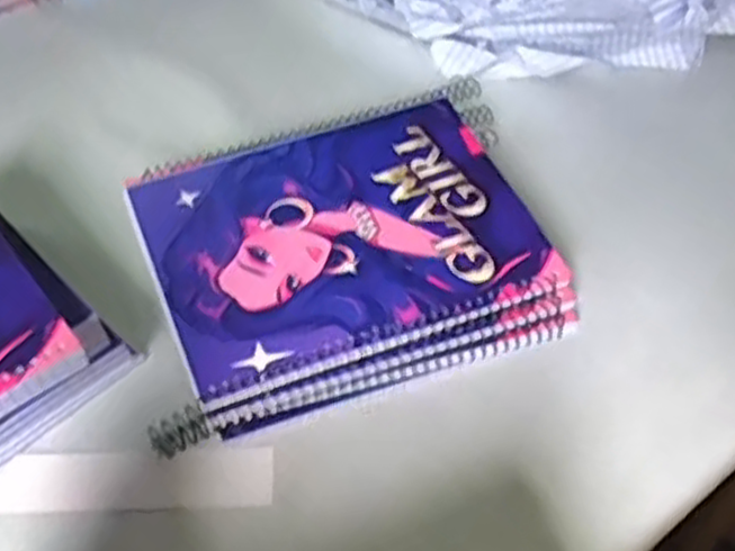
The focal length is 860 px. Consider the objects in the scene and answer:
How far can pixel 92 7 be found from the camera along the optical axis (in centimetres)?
64.5

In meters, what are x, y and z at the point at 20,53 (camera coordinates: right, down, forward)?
(-0.247, -0.158, 0.602)

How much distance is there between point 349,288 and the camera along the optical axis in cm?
43.0

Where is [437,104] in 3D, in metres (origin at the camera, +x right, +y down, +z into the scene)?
(0.041, -0.102, 0.513)

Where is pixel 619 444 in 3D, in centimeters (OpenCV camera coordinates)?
(12.4, 8.3, 42.8)

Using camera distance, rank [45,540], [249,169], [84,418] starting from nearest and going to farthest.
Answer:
[45,540]
[84,418]
[249,169]

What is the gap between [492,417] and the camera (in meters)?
0.424

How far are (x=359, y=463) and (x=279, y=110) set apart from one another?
28.5 cm

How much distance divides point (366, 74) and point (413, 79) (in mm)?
35

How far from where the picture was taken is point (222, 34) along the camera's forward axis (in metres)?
0.631

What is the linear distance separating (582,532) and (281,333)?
16.6 cm

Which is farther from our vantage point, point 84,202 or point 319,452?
point 84,202

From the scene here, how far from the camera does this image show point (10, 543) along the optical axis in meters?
0.380

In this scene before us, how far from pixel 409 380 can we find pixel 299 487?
0.251 ft

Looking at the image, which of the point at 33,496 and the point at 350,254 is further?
the point at 350,254

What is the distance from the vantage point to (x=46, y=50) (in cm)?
60.5

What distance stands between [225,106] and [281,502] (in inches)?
11.95

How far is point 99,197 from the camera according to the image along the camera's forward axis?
517 mm

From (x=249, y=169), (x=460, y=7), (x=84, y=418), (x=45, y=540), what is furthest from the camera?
(x=460, y=7)

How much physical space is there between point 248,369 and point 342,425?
0.189ft

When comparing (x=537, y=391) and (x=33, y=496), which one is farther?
(x=537, y=391)

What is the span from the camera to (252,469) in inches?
16.12

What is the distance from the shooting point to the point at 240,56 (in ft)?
2.032
